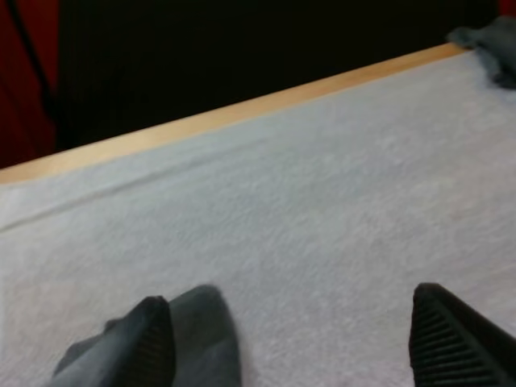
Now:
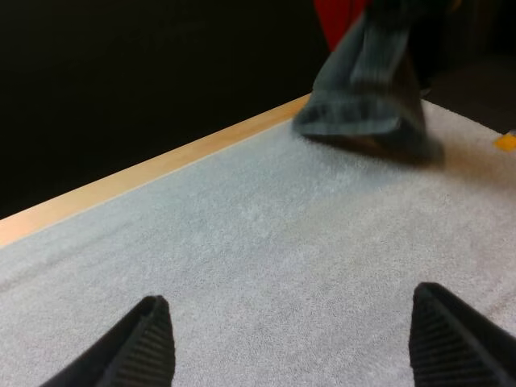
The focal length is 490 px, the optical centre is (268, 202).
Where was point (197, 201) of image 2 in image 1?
[333, 127]
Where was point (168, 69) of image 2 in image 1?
[322, 11]
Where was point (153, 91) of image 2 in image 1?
[305, 32]
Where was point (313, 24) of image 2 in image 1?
out of view
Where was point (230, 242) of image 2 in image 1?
[360, 165]
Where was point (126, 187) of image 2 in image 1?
[268, 110]
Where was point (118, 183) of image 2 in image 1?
[261, 106]
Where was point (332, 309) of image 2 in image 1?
[461, 236]
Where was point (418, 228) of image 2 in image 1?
out of view
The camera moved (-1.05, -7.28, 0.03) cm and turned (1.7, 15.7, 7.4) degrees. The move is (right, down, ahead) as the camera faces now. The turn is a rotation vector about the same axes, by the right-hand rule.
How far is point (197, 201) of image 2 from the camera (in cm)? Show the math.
Match in image 1: (333, 127)
Lens distortion: small
Corrected for the turn = (333, 127) rotated by (-1.7, -15.7, -7.4) degrees = (189, 143)
Disparity in y = 143 − 201 = -58 px
Pixels from centre = 143 − 202 = -59 px
Depth = (focal length × move down − pixels from centre × move ahead) ÷ disparity = (490 × (-7.28) − (-59) × 0.03) ÷ (-58) = (-3567.2 − (-1.77)) ÷ (-58) = -3565.43 ÷ (-58) = 61.5 cm
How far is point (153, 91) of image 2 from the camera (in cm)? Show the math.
Match in image 1: (305, 32)
Lens distortion: small
Corrected for the turn = (305, 32) rotated by (-1.7, -15.7, -7.4) degrees = (148, 50)
Disparity in y = 50 − 91 = -41 px
Pixels from centre = 50 − 202 = -152 px
Depth = (focal length × move down − pixels from centre × move ahead) ÷ disparity = (490 × (-7.28) − (-152) × 0.03) ÷ (-41) = (-3567.2 − (-4.56)) ÷ (-41) = -3562.64 ÷ (-41) = 86.9 cm
